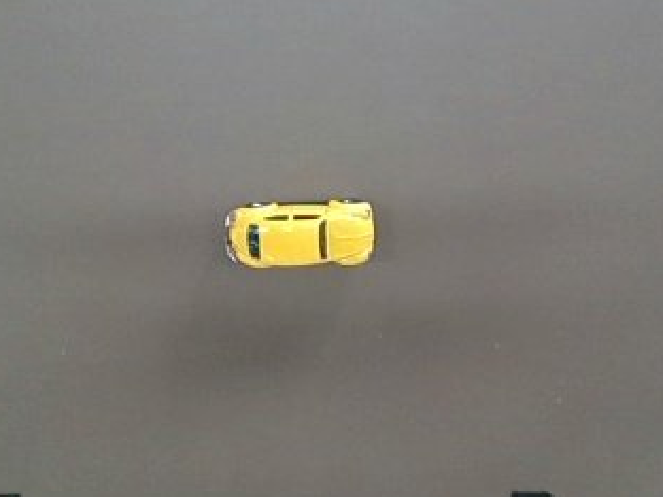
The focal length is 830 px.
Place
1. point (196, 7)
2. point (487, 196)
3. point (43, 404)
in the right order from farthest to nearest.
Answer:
1. point (43, 404)
2. point (487, 196)
3. point (196, 7)

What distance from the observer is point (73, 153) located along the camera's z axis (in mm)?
609

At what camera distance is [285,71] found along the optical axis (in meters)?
0.593

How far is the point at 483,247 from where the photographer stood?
0.631m

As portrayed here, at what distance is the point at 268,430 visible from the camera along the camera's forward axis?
67.2 centimetres

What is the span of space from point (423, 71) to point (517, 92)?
0.070 m

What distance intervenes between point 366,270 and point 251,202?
10.2 centimetres

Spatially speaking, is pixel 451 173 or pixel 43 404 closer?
pixel 451 173

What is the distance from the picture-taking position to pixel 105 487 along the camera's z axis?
68.6 cm

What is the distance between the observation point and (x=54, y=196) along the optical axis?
2.026 feet

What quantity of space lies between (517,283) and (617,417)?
141 millimetres

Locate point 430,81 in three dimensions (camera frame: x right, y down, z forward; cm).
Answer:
(7.2, -12.2, 59.5)

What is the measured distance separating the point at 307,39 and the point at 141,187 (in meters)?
0.167

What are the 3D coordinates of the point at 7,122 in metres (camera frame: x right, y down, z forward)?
(-0.240, -0.094, 0.601)

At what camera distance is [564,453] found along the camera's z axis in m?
0.679

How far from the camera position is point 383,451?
678 millimetres

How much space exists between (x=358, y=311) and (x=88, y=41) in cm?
28.6

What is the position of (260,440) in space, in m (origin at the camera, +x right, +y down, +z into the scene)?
(-0.058, 0.154, 0.675)

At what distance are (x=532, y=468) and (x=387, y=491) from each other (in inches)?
4.68

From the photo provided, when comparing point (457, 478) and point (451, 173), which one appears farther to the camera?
point (457, 478)

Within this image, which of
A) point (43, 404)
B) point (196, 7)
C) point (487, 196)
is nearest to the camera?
point (196, 7)

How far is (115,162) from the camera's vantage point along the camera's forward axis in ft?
2.005
